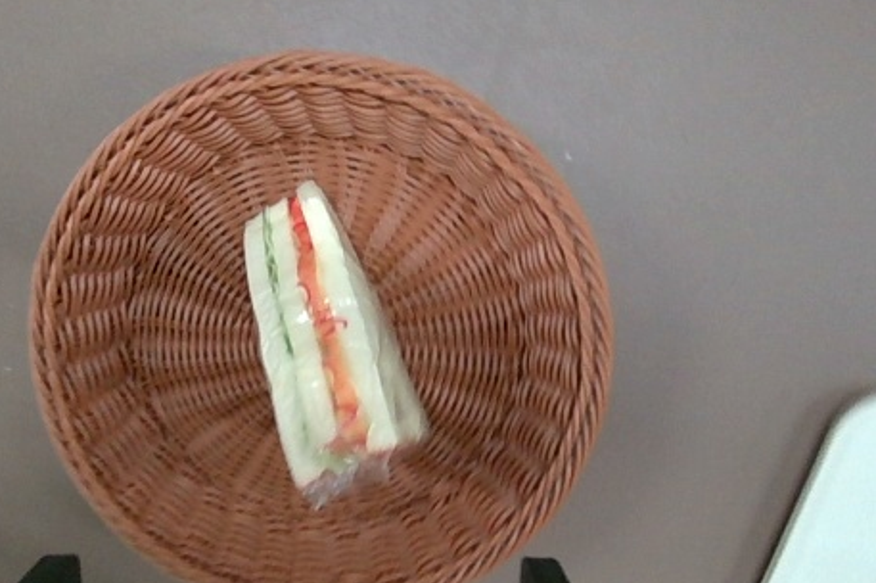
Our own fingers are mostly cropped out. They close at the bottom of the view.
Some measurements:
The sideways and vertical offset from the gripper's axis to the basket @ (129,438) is 116 millimeters to the left and 49 millimeters down.
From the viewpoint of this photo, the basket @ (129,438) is 414 millimeters away.
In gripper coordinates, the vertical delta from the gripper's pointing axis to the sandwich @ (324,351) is 17 millimeters up.
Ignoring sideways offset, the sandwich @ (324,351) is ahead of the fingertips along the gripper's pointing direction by 159 millimeters.
